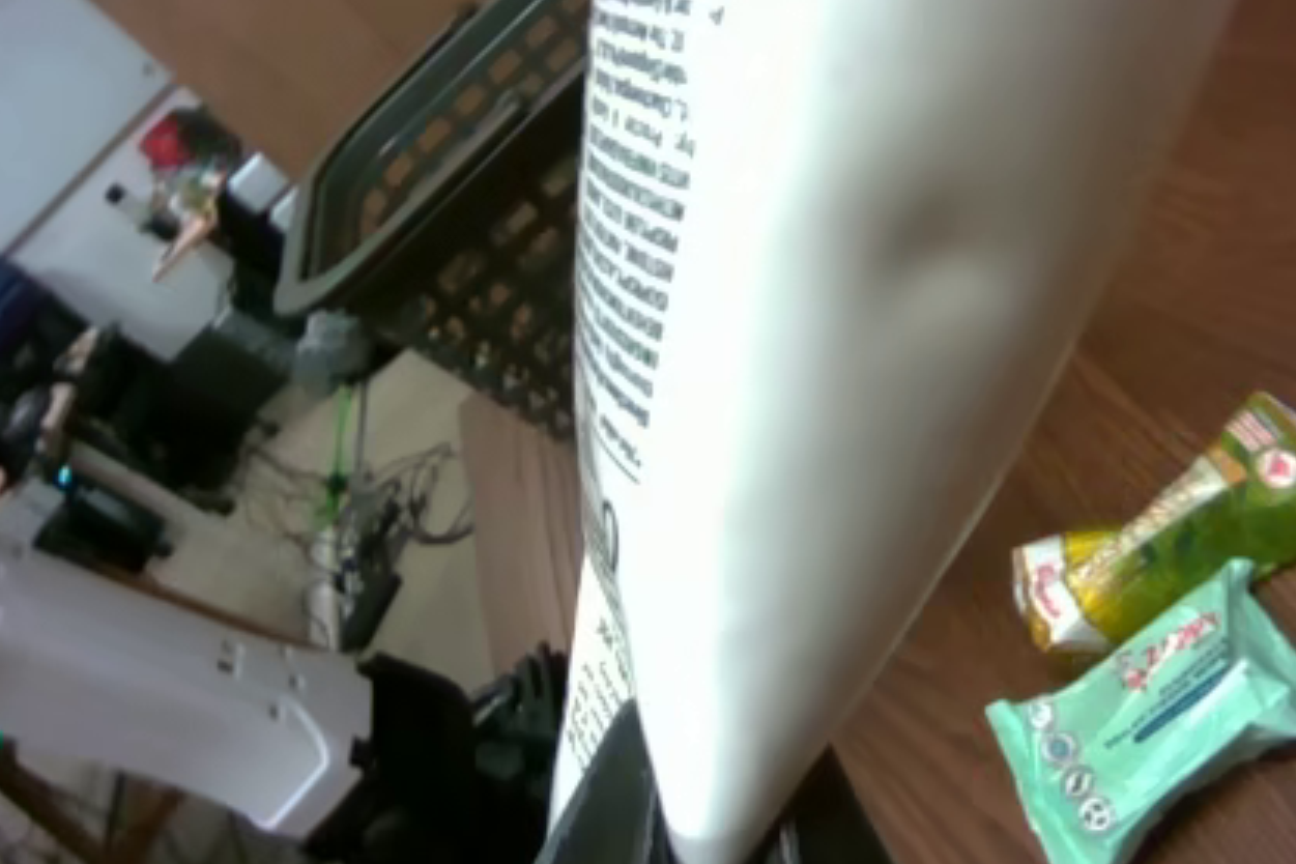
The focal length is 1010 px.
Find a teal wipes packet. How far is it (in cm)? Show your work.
Pixel: (1204, 694)
Edges: (1029, 820), (1280, 631)
Span in the image = √((1280 - 1029)² + (820 - 631)²) = 314 px
Physical span ≈ 12.0 cm
Depth = focal length × physical span / span in the image = 1010 × 12.0 / 314 = 38.6 cm
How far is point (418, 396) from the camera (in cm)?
326.4
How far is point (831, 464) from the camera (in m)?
0.075
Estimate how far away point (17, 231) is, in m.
3.146
